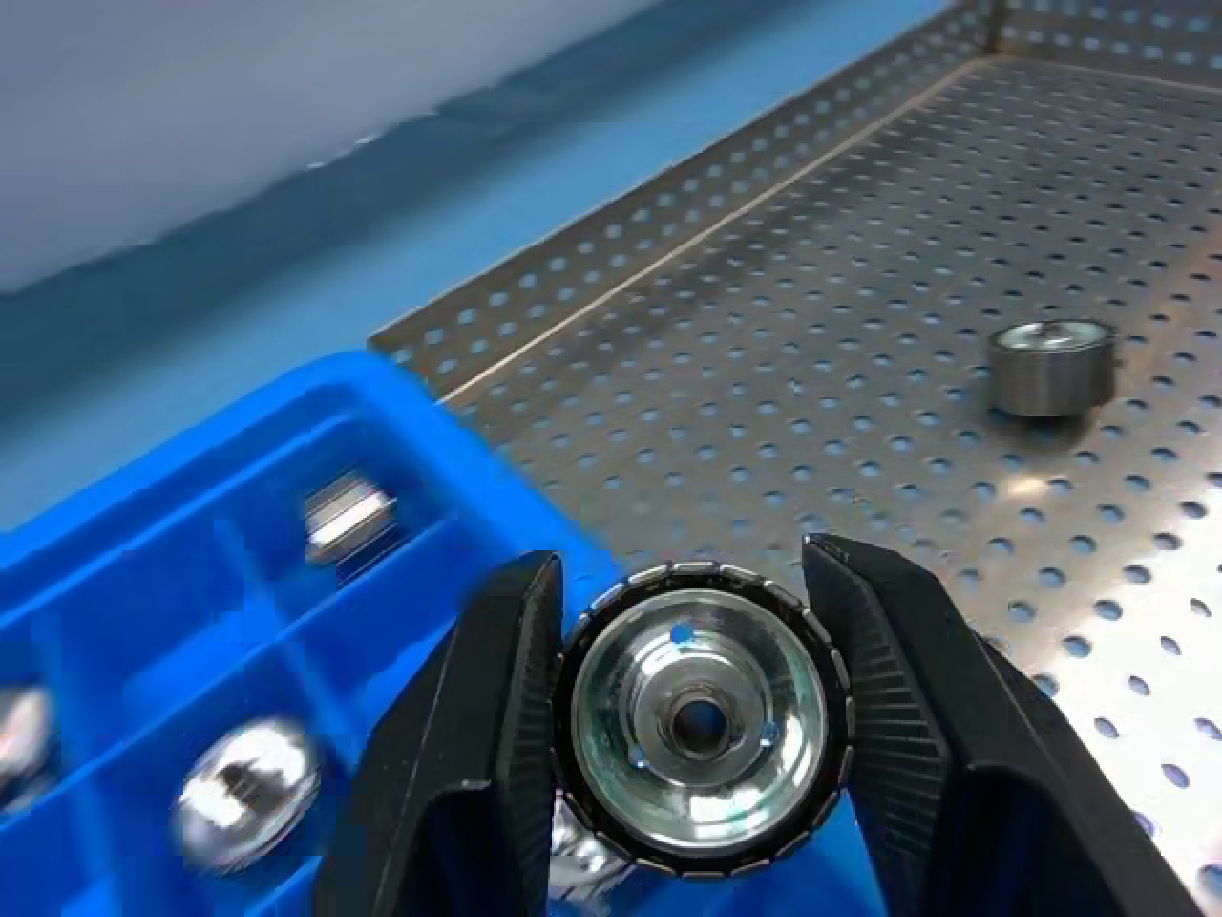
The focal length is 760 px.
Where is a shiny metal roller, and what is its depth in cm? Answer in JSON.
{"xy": [701, 723], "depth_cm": 8.5}
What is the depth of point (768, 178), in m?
0.38
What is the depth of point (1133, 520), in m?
0.23
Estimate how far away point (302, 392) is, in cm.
24.1
